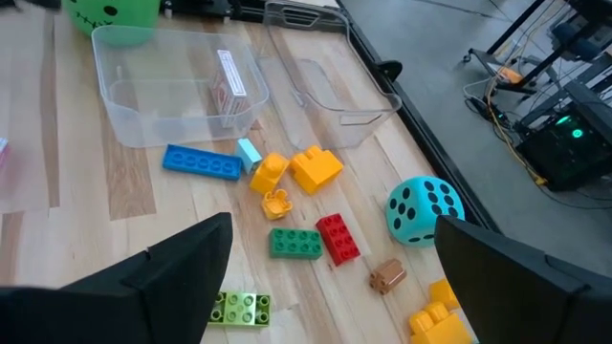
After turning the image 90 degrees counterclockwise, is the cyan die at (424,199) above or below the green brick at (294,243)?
Above.

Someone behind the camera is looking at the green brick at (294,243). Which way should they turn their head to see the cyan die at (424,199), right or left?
Right.

